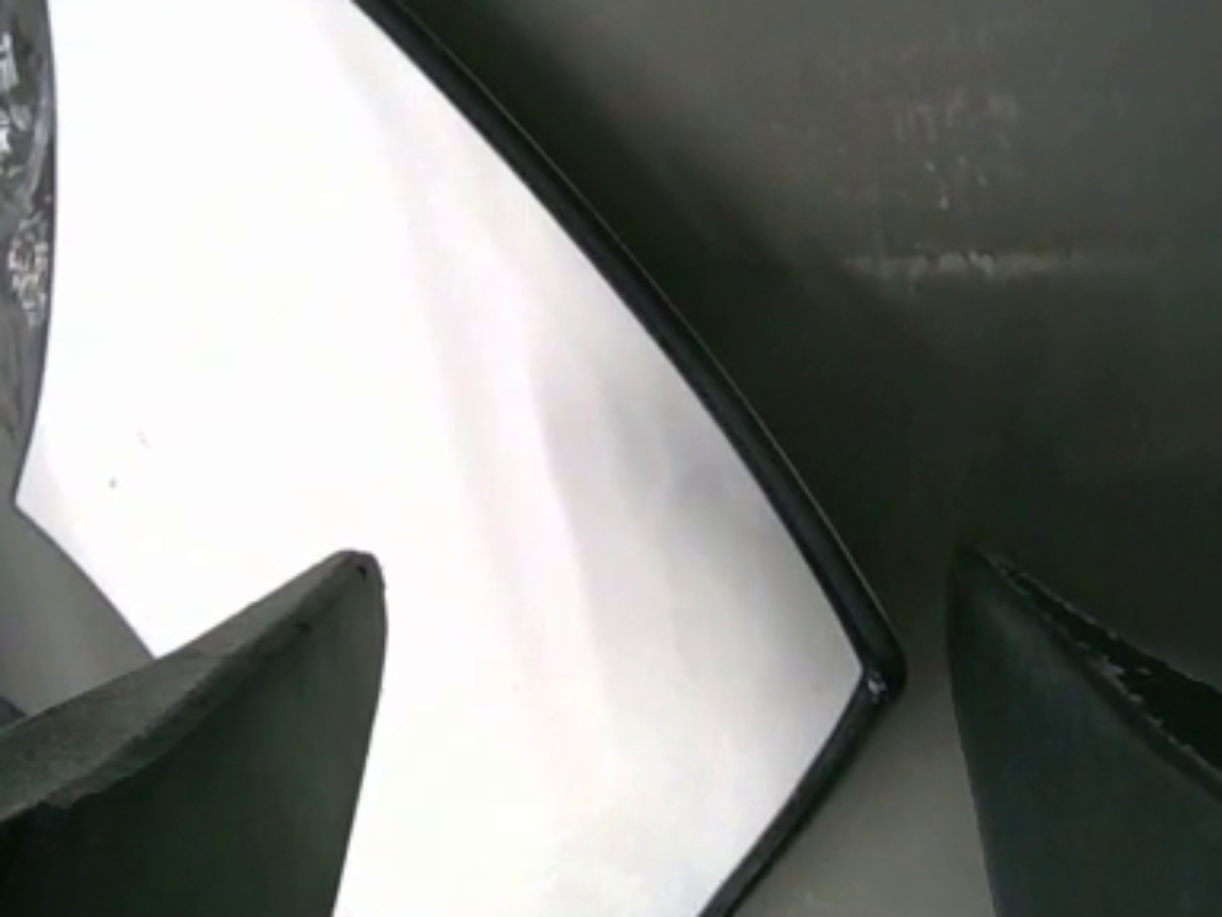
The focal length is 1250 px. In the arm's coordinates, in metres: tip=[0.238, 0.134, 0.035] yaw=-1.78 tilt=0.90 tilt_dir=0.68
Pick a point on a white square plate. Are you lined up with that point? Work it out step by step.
White square plate: pixel (380, 431)
Where the gripper would land if lowered vertically: (733, 545)
Offset right in the image: about -0.082 m
Offset up in the image: about -0.008 m, after correcting for the viewing angle (in raw pixels, the point is above the landing spot)
Image right, in the arm's axes = (cos(yaw), sin(yaw)) = (cos(-1.78), sin(-1.78)) = (-0.208, -0.978)
Image up, in the arm's axes = (-sin(yaw), cos(yaw)) = (0.978, -0.208)
Move = offset right * image right + offset up * image up = -0.082 * (-0.208, -0.978) + (-0.008) * (0.978, -0.208) = (0.009, 0.082) m
Goal = tip + move = (0.238, 0.134) + (0.009, 0.082) = (0.247, 0.216) m
Distance to move = sqrt(0.009^2 + 0.082^2) = 0.082 m
Lined up (within 0.02 m)? 0.082 >= 0.02, so no
